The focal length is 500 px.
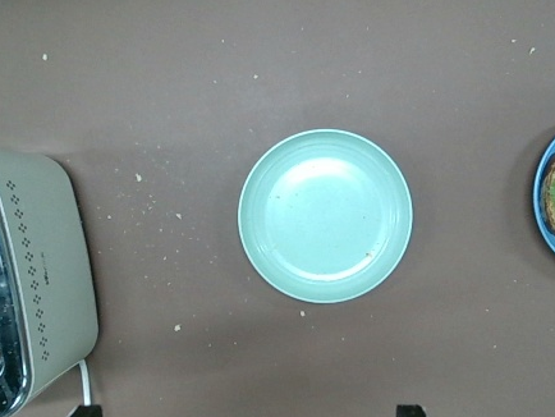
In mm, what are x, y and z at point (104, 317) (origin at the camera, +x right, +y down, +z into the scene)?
(-208, 132, 592)

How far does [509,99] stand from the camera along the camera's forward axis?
22.69 inches

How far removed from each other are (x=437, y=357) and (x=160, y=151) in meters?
0.412

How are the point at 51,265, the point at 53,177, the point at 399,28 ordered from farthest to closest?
the point at 399,28
the point at 53,177
the point at 51,265

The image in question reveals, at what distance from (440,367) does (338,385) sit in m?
0.125

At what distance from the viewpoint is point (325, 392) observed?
1.936 feet

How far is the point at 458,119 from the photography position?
578 mm

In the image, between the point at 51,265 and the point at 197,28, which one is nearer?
the point at 51,265

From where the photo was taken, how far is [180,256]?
1.931 feet

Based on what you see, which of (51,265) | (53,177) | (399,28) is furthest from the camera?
(399,28)

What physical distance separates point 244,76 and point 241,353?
1.077 feet

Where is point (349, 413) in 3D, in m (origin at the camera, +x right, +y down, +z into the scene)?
(0.088, 0.250, 0.590)

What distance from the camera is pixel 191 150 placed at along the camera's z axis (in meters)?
0.585

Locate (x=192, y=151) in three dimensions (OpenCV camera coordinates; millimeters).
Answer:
(-100, -66, 585)

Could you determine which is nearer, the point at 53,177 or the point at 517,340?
the point at 53,177

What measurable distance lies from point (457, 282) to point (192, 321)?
0.320 meters

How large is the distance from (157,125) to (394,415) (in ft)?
1.467

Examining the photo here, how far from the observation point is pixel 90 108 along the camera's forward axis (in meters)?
0.586

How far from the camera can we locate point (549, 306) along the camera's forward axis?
582mm

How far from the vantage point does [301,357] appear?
1.934 ft

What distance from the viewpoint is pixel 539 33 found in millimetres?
574

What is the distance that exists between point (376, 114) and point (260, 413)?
38.4cm
